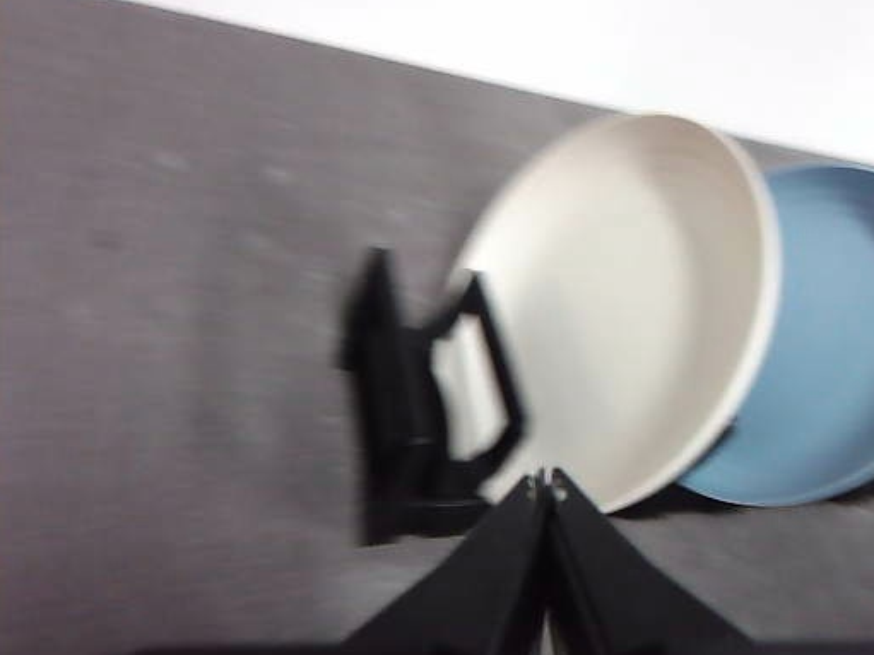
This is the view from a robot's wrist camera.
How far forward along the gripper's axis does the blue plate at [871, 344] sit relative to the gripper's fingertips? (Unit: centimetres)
27.2
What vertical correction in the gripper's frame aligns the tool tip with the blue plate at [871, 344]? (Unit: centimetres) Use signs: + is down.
7.7
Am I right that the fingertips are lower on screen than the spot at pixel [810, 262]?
yes
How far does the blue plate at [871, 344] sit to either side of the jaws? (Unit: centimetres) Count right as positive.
17.4
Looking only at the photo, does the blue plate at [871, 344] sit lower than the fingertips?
no
